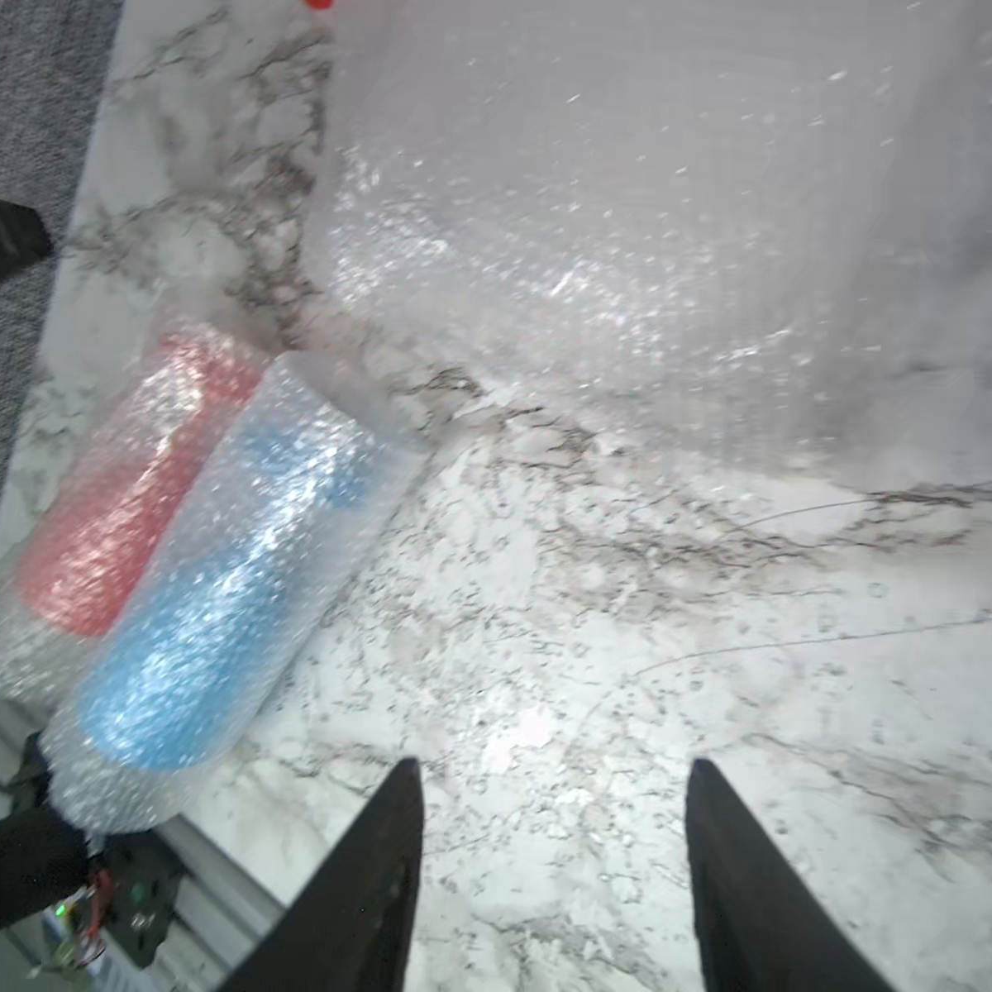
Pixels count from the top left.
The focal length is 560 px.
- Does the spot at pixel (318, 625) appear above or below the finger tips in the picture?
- In the picture, the spot at pixel (318, 625) is above the finger tips.
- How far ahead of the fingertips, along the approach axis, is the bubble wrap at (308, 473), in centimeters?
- Looks like 18.3cm.
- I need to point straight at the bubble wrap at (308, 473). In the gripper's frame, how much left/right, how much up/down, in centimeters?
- It's 12.4cm to the left and 3.0cm down.
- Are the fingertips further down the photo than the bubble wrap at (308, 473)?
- Yes.
